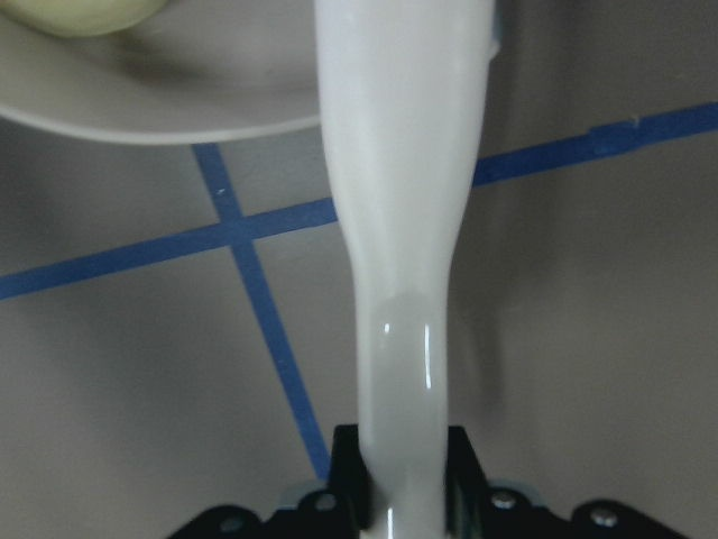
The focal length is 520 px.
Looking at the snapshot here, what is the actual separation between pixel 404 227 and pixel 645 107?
123mm

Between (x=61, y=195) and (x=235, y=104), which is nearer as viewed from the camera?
(x=235, y=104)

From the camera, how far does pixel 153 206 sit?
0.205m

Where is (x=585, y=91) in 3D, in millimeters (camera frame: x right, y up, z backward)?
(76, 60, -179)

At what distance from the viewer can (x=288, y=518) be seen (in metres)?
0.110

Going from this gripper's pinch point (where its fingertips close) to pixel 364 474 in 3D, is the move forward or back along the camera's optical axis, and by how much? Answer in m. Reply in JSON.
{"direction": "back", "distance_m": 0.027}

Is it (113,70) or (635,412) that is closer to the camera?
(113,70)

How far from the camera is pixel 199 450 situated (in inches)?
9.97

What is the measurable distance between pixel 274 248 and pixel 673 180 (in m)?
0.153

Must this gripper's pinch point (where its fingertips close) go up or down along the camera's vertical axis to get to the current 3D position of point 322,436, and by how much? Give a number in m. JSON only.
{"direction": "down", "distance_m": 0.020}

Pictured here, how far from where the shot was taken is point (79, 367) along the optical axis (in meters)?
0.238

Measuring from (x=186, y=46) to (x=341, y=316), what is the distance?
11.6cm

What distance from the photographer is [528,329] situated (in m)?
0.216

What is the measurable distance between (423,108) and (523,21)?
9.4 cm

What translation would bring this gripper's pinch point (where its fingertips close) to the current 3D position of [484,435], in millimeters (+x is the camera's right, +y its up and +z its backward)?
(44, -18, -79)

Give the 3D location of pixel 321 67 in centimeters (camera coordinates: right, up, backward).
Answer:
(-0.9, 4.2, -11.0)

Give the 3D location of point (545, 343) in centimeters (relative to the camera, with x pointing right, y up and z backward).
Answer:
(7.6, -3.2, -21.8)

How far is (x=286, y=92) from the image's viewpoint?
0.522 feet

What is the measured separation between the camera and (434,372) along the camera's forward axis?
118 mm

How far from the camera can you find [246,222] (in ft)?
0.673

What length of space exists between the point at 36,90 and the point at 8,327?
0.433 feet

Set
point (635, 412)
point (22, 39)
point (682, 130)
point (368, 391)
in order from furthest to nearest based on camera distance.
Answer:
point (635, 412) → point (682, 130) → point (22, 39) → point (368, 391)

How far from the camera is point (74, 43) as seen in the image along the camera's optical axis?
6.01 inches

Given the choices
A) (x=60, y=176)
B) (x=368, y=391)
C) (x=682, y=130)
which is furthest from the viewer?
(x=60, y=176)

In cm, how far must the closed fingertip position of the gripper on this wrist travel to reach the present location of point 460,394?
7.8

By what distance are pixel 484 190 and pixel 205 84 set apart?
10.3 cm

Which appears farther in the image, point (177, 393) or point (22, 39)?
point (177, 393)
